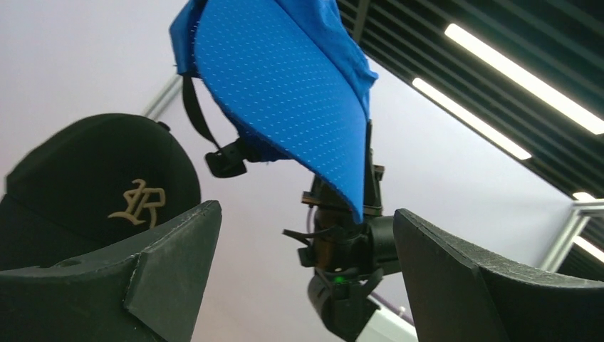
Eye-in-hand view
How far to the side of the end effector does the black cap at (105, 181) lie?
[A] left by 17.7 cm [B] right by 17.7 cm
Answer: A
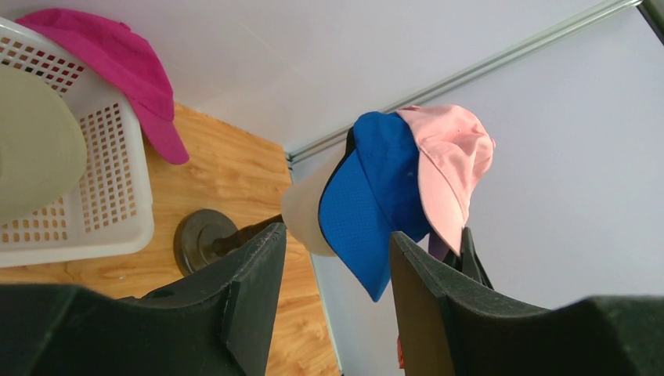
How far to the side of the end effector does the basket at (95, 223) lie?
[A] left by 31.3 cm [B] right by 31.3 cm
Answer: A
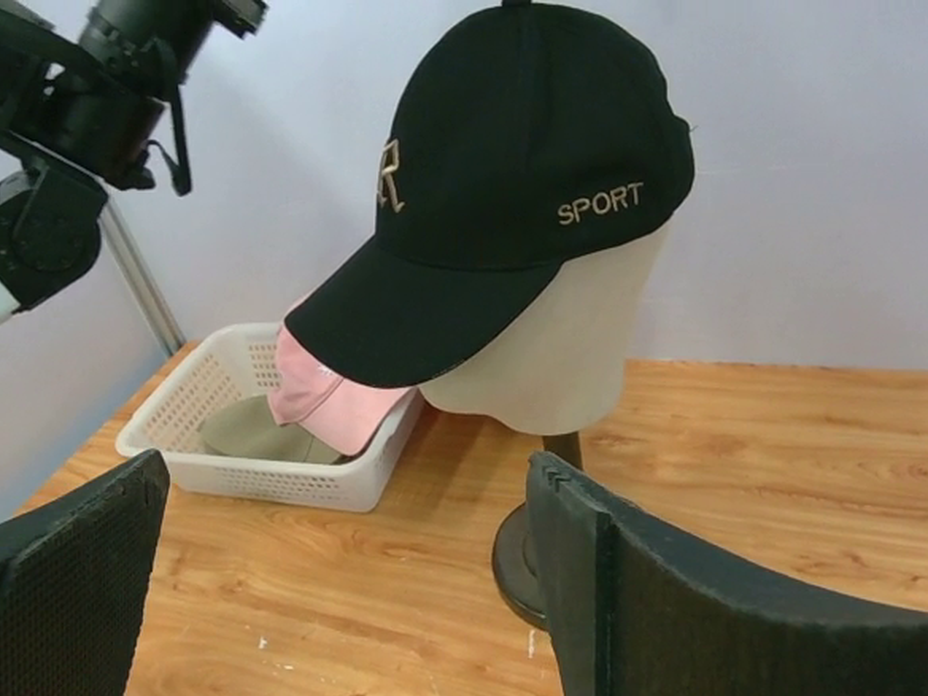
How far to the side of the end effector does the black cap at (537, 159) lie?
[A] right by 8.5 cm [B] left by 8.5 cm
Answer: A
